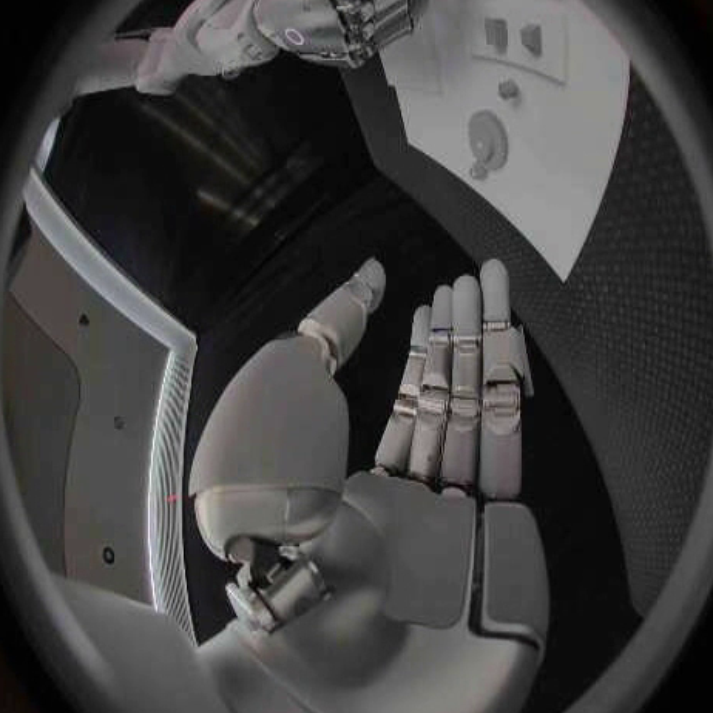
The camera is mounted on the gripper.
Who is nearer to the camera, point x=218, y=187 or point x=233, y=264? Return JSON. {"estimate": "point x=218, y=187"}
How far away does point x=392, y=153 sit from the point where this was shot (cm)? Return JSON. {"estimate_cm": 42.6}
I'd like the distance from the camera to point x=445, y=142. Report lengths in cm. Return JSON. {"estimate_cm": 23.0}
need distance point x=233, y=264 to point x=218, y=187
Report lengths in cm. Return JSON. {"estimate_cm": 44.9}
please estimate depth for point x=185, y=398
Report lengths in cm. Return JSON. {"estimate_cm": 119.4}
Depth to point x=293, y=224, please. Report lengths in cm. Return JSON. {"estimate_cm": 120.0}
